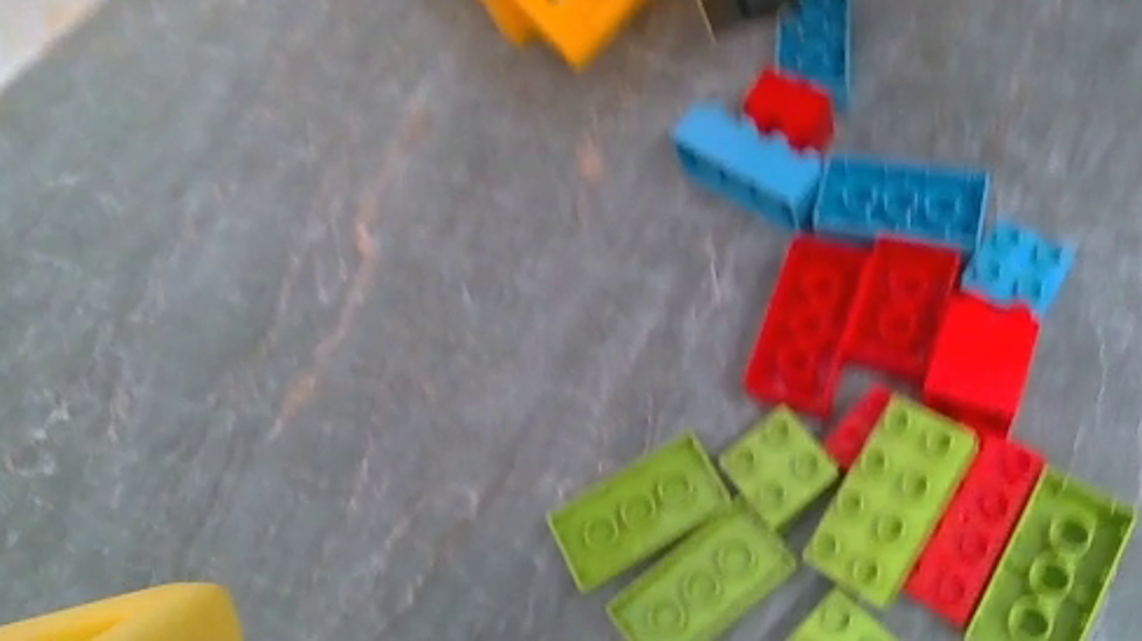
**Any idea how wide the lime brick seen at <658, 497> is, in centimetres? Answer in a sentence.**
A gripper closing on the lime brick seen at <658, 497> needs an opening of about 3.3 centimetres.

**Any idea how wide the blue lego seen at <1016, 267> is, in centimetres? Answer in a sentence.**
A gripper closing on the blue lego seen at <1016, 267> needs an opening of about 3.2 centimetres.

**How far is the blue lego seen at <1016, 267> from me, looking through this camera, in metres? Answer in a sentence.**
The distance from the camera to the blue lego seen at <1016, 267> is 0.342 metres.

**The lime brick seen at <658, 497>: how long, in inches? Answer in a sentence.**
The longest measurement of the lime brick seen at <658, 497> is around 2.5 inches.

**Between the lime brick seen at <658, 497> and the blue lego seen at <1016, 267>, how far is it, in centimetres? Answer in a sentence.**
Taking depth into account, the blue lego seen at <1016, 267> and the lime brick seen at <658, 497> are 15.8 centimetres apart.

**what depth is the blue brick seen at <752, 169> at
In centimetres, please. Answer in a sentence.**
The blue brick seen at <752, 169> is at a depth of 36.9 centimetres.

